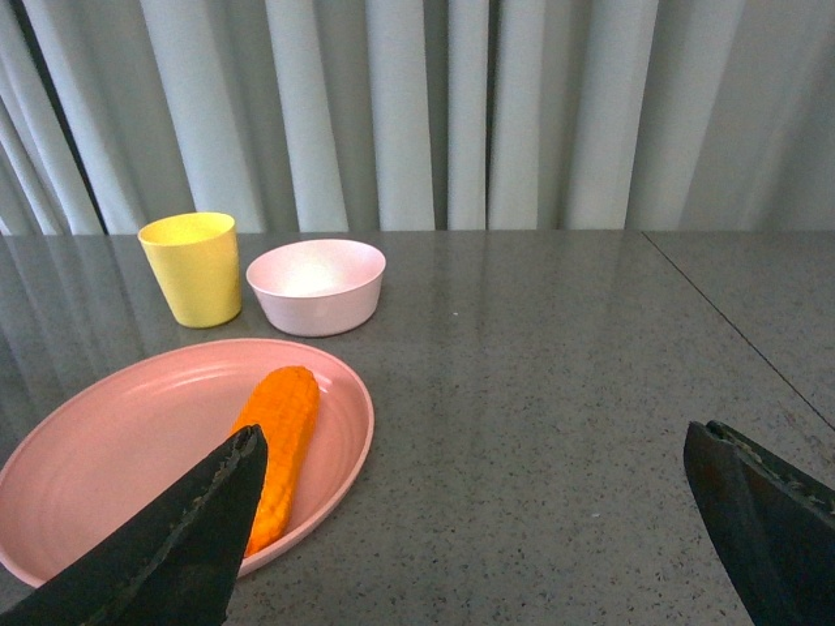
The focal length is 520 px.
Measure the cup for me, longest side.
10.2 cm
How far should the jaws open to grab the cup?
6.8 cm
Estimate, in the real 3D scene, the distance from the cup at column 192, row 268 to the plate at column 119, row 444.
15.1 cm
